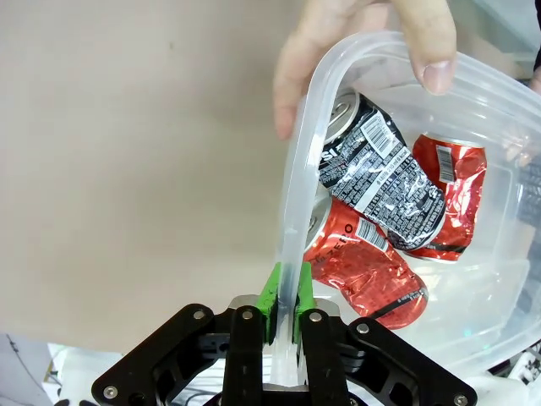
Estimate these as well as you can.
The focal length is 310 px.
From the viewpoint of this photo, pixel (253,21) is 31.5 cm away.
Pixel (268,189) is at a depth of 38.0 cm.
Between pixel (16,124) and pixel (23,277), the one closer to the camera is pixel (16,124).
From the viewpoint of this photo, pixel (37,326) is 35.0 cm away.
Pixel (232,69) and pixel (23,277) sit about 40.1 cm from each other.
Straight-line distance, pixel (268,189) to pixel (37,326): 41.4 cm.
